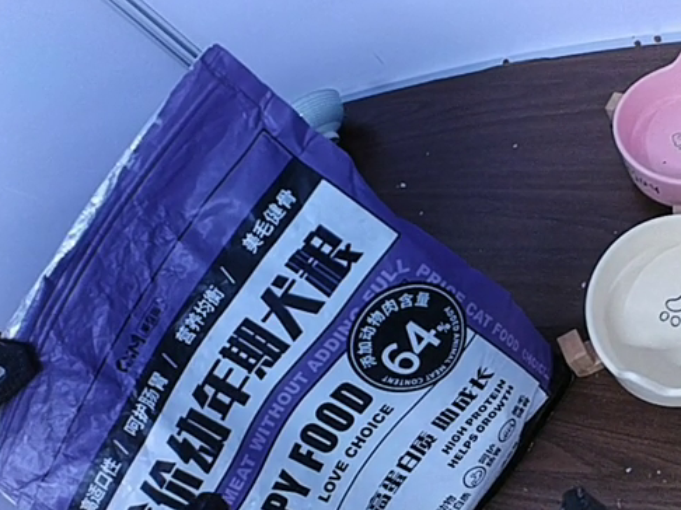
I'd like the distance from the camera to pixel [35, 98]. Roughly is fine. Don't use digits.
Fifty-nine centimetres
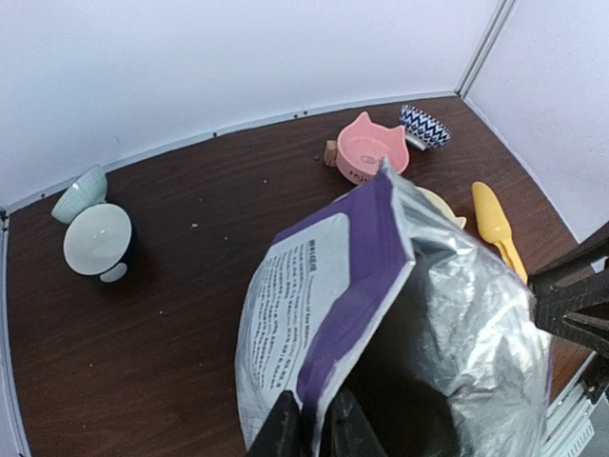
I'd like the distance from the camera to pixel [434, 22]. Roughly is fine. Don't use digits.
Fifty-six centimetres
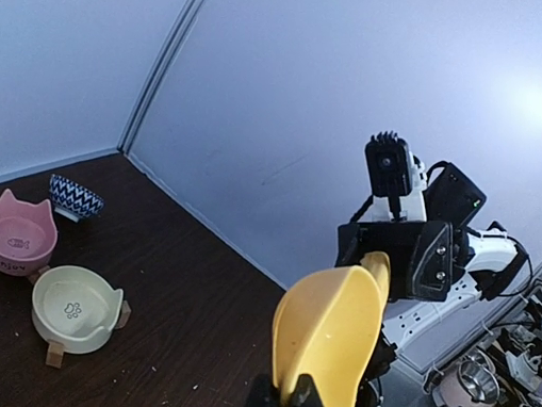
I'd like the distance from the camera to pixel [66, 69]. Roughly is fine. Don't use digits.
Fifty-nine centimetres
